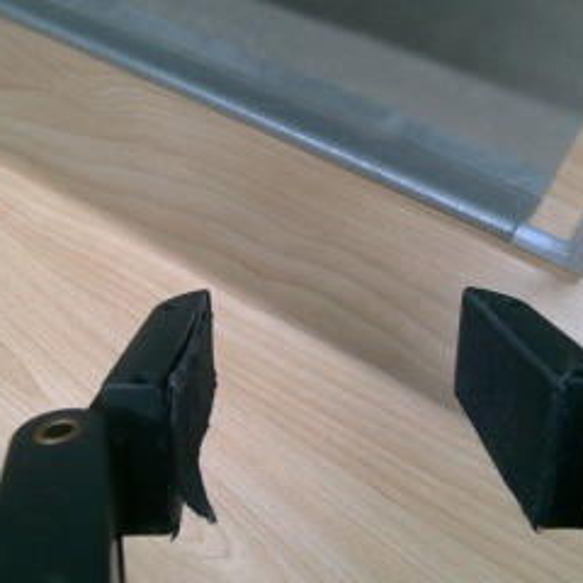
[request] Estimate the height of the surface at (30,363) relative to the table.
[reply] Its height is 0.000 m.
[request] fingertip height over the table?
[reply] The drop is 0.128 m.
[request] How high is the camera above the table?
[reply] The camera is at 0.236 m.
